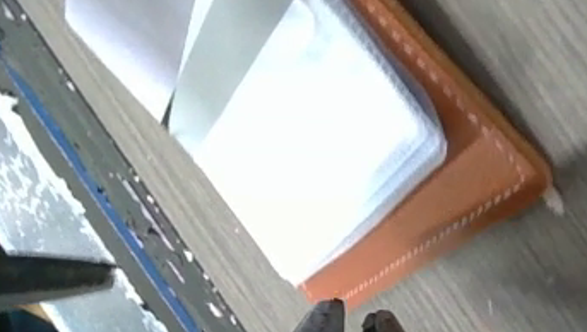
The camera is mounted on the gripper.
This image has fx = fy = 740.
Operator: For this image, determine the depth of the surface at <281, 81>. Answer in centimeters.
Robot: 14.2
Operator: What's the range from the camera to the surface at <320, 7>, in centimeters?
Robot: 12.3
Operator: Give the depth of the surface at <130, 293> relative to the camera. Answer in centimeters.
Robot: 39.6
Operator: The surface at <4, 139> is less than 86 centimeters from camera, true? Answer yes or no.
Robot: yes
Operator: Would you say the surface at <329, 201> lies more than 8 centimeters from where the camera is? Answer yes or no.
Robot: yes
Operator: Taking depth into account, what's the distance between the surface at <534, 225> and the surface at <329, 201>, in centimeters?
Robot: 4.5
